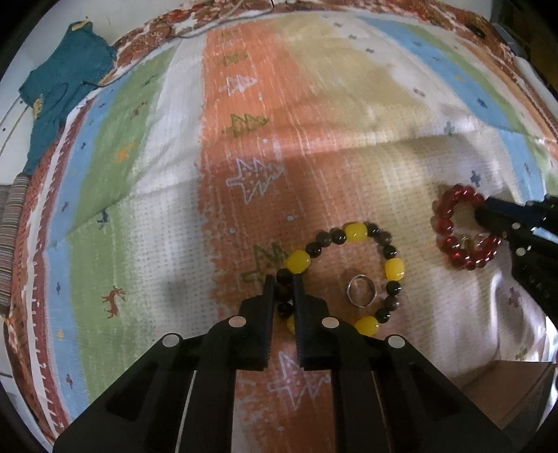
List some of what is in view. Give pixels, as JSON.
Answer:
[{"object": "yellow-black bracelet", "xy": [394, 267]}]

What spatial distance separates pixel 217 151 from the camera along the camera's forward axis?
0.520 feet

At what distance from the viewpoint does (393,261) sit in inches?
4.69

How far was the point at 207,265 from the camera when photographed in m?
0.130

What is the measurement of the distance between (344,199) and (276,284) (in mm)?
71

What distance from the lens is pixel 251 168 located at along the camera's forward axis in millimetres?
152

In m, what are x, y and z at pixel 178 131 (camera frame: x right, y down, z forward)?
(-0.102, -0.096, 0.176)

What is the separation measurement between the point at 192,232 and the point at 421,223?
0.159m

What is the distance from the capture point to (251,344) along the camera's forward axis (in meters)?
0.069

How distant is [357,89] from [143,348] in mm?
294

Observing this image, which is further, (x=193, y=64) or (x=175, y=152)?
(x=193, y=64)

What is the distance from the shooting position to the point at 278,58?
20.4cm

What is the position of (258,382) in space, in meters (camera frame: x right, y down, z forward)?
(-0.014, 0.088, 0.101)

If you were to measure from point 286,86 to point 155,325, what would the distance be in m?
0.240

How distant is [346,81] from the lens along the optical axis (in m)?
0.178

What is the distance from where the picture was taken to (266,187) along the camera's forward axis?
146mm

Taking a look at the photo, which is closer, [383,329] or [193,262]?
[383,329]

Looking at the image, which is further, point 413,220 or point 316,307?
point 413,220
